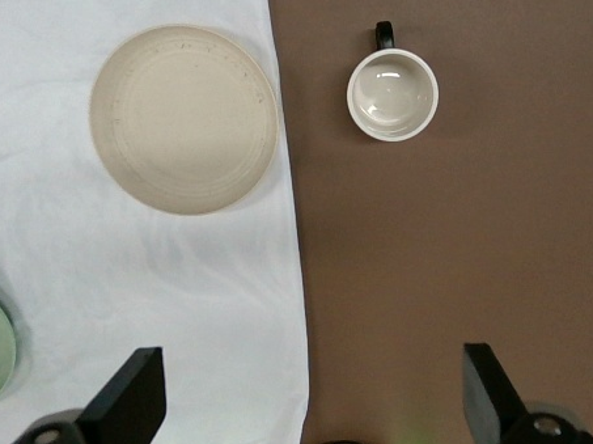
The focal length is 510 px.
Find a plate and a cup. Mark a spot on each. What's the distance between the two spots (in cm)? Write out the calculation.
Plate: pixel (182, 102), depth ≈ 61.0 cm
Cup: pixel (392, 89), depth ≈ 60.3 cm
Gap in the image plane ≈ 25.2 cm
Depth gap = 61.0 − 60.3 = 0.7 cm
Straight-line distance = √(gap in the image plane² + depth gap²) = √(25.2² + 0.7²) = 25.2 cm
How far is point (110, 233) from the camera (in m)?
0.65
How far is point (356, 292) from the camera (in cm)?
66.2
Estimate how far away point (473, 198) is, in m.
0.63
